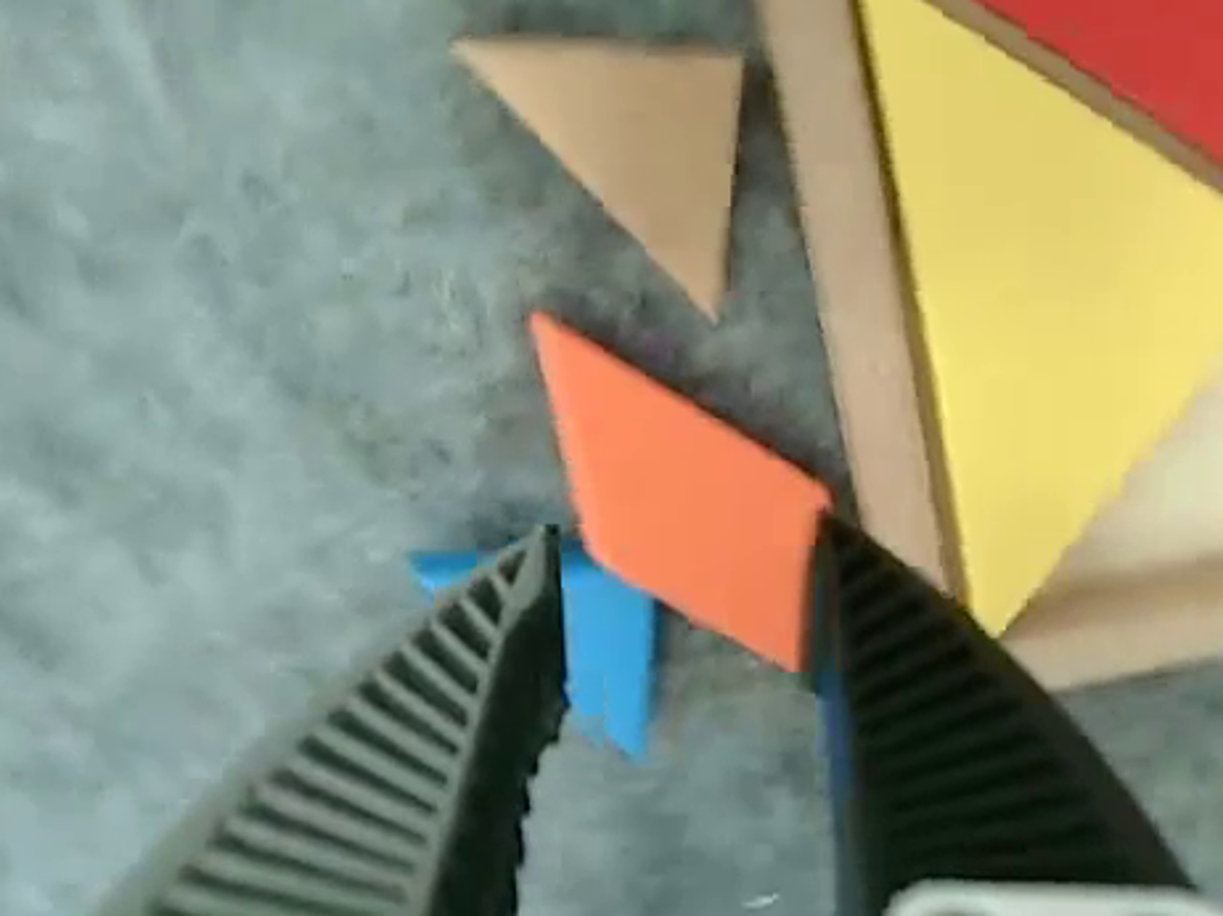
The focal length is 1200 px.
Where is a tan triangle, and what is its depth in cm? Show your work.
Pixel: (634, 141)
Edge pixels: (580, 182), (720, 48)
Size in pixels = sqrt((720 - 580)**2 + (182 - 48)**2) = 194 px
Physical size ~ 2.2 cm
Distance from the camera = focal length * physical size / size in pixels = 1200 * 2.2 / 194 = 13.6 cm
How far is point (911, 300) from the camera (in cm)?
14.6
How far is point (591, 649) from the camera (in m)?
0.168
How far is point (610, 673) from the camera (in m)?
0.170
